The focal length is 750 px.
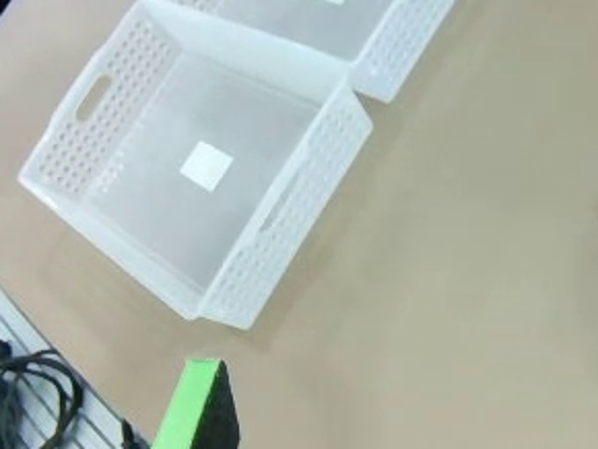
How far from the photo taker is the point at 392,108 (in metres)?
0.596

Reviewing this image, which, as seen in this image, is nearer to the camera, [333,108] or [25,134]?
[333,108]

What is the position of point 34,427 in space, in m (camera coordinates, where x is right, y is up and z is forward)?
(-0.328, -0.249, 0.861)

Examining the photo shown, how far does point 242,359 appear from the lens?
0.578 meters

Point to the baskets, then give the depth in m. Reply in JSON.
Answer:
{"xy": [91, 188], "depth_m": 0.742}

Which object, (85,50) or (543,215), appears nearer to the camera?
(543,215)

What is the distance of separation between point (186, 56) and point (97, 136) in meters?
0.121

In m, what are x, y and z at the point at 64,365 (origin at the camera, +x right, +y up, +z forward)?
(-0.280, -0.169, 0.856)

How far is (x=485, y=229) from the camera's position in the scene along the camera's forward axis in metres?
0.514

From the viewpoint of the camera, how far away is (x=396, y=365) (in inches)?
20.09

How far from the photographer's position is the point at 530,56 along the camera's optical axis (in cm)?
54.6

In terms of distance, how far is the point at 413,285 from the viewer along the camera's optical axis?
527 millimetres

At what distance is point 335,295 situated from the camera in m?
0.557

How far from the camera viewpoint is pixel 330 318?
21.74 inches

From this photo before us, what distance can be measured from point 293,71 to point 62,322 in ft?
1.079

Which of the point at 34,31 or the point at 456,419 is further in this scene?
the point at 34,31

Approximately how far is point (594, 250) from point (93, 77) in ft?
1.599

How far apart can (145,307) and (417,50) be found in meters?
0.321
